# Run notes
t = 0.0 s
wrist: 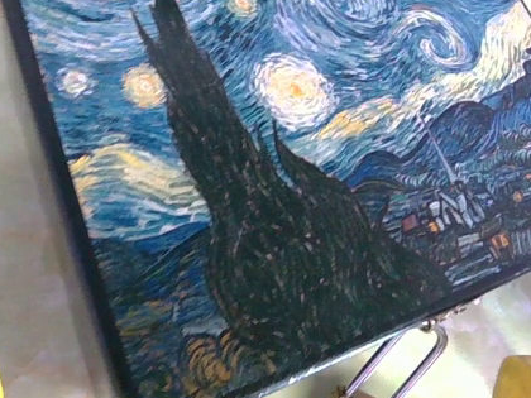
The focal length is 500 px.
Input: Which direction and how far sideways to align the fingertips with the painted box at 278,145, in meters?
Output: 0.010 meters right
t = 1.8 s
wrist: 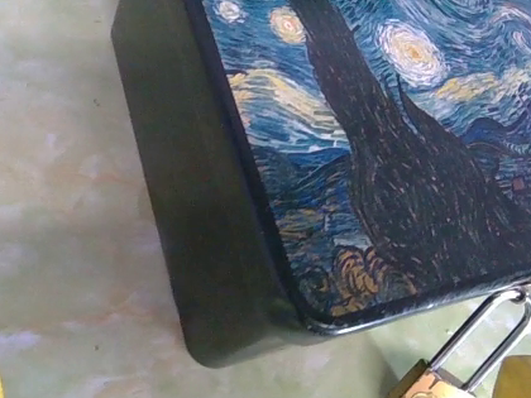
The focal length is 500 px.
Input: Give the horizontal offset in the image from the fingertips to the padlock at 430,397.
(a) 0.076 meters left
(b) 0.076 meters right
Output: (b)
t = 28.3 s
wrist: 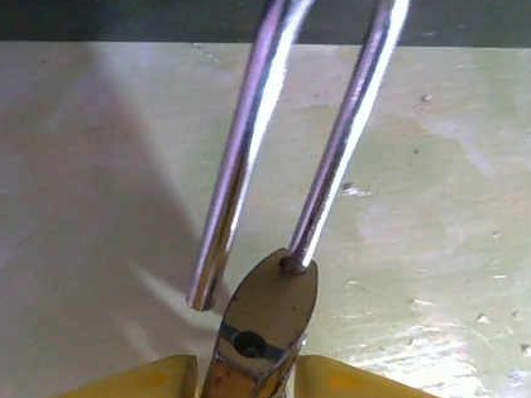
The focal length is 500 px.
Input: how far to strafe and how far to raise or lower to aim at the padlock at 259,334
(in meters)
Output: 0.002 meters right, 0.019 meters up
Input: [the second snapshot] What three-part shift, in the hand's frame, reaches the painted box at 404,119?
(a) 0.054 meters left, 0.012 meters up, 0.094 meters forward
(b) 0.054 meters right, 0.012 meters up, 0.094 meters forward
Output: (b)
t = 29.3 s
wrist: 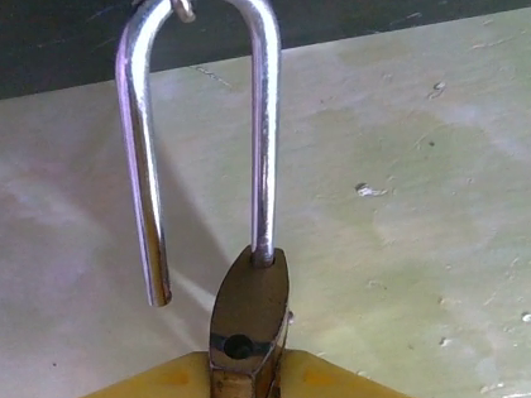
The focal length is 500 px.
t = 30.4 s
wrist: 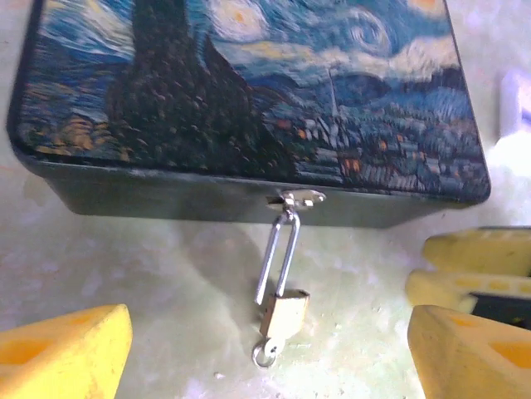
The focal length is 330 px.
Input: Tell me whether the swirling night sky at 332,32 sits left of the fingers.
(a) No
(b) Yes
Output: (a)
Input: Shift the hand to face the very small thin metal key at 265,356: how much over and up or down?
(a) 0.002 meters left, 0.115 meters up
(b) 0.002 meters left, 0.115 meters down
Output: (b)
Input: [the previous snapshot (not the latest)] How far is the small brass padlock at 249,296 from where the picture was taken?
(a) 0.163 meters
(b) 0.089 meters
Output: (b)
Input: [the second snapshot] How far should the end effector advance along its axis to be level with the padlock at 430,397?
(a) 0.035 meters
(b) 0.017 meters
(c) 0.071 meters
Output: (c)
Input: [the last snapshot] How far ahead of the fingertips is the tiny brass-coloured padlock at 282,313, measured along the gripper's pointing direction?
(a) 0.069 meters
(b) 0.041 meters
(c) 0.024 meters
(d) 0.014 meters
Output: (a)
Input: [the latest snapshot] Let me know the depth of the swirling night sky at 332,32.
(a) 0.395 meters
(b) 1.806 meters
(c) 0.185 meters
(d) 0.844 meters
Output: (c)
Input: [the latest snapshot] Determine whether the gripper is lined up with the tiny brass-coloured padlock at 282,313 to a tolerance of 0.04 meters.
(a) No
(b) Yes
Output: (a)
